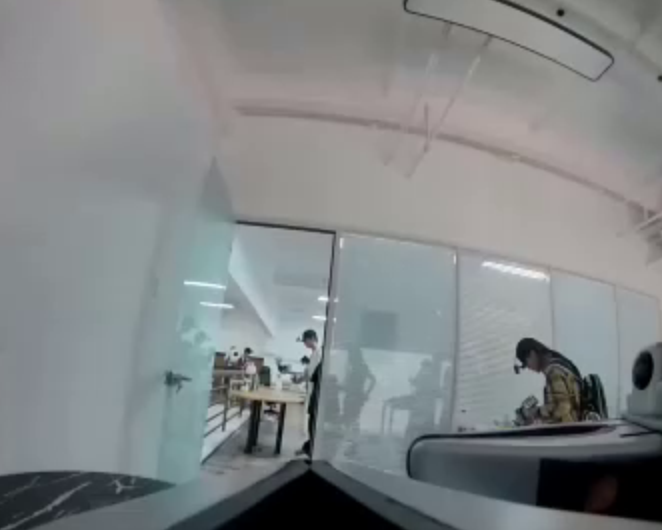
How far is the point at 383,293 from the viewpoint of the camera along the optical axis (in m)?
2.51

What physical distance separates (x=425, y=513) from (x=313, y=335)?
2.86 metres

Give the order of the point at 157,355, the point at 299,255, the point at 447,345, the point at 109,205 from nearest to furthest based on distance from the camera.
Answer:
the point at 109,205, the point at 157,355, the point at 447,345, the point at 299,255

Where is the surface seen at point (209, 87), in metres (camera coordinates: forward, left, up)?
(2.251, 0.958, 1.492)

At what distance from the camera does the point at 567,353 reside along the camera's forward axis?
2.51 meters

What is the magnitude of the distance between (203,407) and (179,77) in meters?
2.11

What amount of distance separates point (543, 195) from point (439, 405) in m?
2.50

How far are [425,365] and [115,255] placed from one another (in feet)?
7.44

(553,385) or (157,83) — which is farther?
(553,385)

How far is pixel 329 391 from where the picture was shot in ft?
7.23

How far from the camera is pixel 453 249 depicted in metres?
2.71

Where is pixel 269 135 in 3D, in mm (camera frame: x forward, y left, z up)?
(2840, 577, 1270)

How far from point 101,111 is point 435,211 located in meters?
2.59

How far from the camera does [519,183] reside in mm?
2998

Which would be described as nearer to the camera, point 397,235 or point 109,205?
point 109,205

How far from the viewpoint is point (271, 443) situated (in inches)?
130.29

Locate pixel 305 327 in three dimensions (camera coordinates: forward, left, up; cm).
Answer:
(286.1, 24.8, -59.7)

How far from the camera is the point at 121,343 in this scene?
108.3cm

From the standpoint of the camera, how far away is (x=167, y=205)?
1.45 metres

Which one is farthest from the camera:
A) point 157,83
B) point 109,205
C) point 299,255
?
point 299,255

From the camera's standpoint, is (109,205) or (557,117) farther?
(557,117)

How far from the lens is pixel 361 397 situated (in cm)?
221.5

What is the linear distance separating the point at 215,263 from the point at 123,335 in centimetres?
108.6
